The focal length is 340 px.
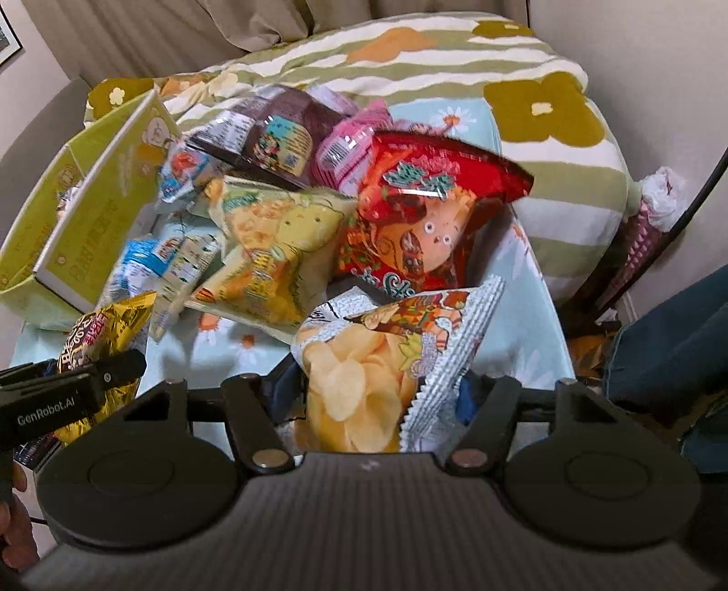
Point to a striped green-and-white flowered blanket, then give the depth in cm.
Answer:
(546,136), 52.4 cm

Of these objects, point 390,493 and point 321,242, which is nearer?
point 390,493

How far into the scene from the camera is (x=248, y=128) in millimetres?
250

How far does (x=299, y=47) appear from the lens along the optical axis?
0.937m

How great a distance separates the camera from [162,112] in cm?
35.1

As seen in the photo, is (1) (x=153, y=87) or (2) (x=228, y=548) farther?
(1) (x=153, y=87)

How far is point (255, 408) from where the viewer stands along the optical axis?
0.077 m

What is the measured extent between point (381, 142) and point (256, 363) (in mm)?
185

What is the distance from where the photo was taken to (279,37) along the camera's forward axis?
1067 mm

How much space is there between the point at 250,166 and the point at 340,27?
125.9 cm

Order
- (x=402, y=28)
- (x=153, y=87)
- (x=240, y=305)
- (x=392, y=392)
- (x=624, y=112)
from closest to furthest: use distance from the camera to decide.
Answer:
(x=392, y=392) < (x=240, y=305) < (x=624, y=112) < (x=402, y=28) < (x=153, y=87)

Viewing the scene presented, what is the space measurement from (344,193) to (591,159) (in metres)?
0.492

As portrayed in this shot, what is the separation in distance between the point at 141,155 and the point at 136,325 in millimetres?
264

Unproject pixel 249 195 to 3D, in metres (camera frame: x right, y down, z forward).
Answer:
(-0.086, -0.062, 0.227)

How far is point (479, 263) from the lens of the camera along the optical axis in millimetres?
210

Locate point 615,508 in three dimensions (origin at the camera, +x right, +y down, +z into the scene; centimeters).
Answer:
(4.0, 3.7, 3.4)

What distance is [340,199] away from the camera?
229 mm

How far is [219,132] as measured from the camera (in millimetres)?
251
